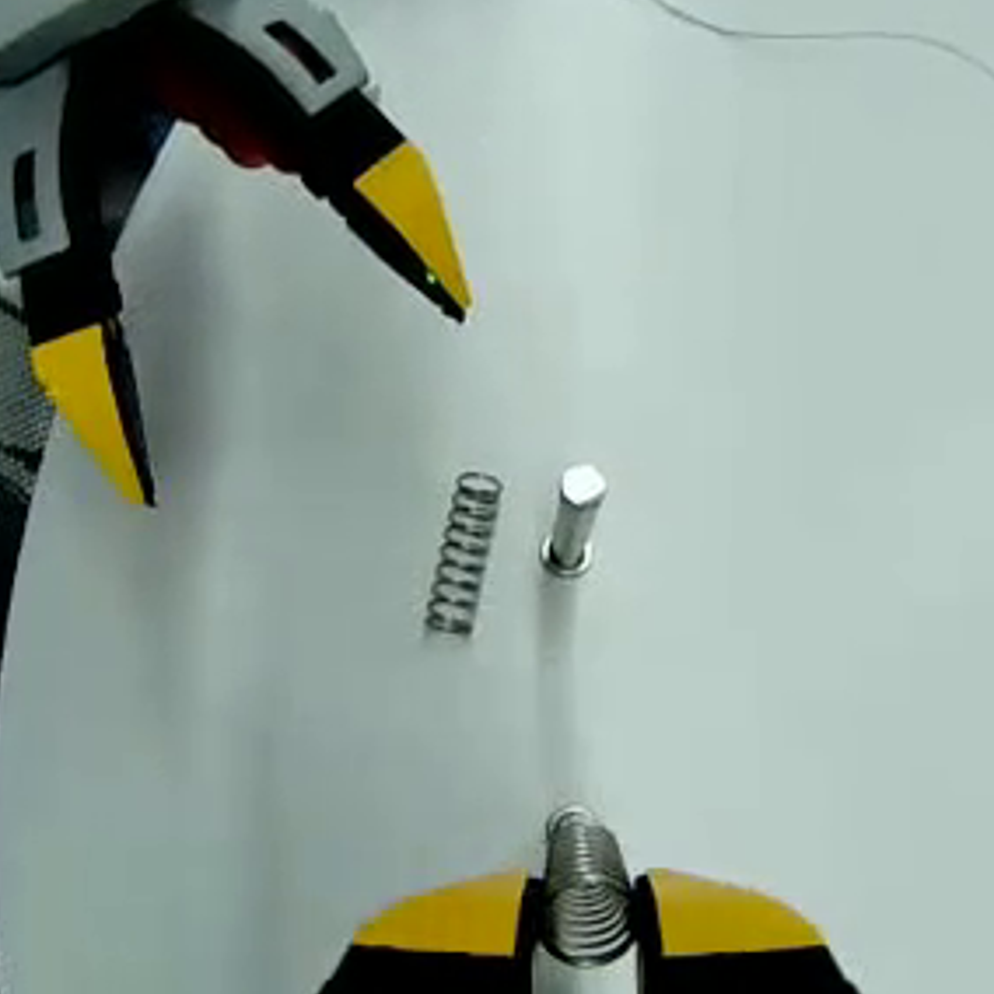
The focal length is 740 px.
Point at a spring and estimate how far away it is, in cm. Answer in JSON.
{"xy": [463, 547], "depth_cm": 23.9}
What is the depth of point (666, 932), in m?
0.084
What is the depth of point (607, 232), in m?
0.295
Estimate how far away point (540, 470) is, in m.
0.253
